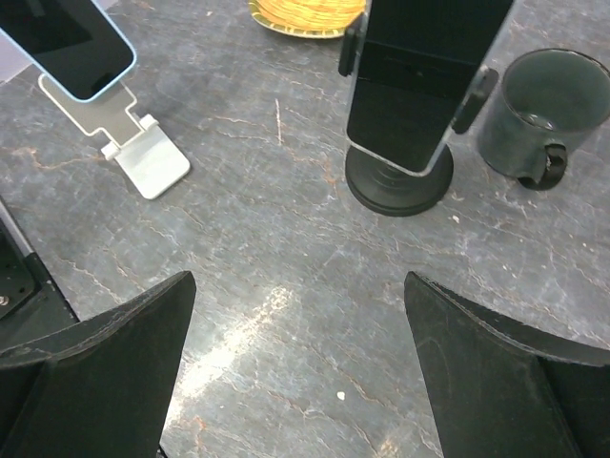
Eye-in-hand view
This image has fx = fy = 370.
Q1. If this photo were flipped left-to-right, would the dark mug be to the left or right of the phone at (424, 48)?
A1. left

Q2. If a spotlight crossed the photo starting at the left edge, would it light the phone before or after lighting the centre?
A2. after

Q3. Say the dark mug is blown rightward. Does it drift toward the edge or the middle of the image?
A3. the edge

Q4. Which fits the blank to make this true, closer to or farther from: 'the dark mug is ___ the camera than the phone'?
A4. farther from

